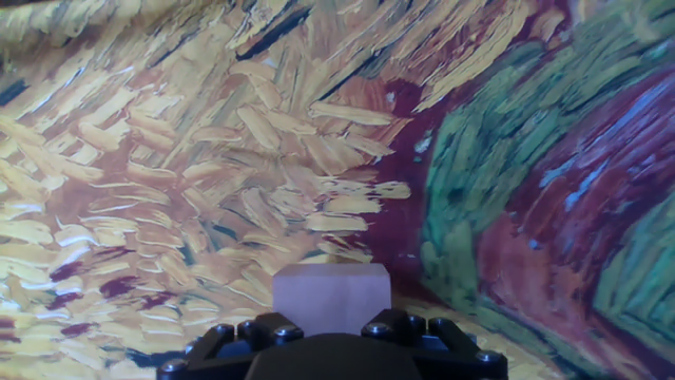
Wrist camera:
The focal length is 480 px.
Relative to the camera, point 566,236 sits at a depth of 32 cm.
The camera sees point 129,274 at a depth of 33 cm.
Point 70,134 sits 34 cm from the camera.
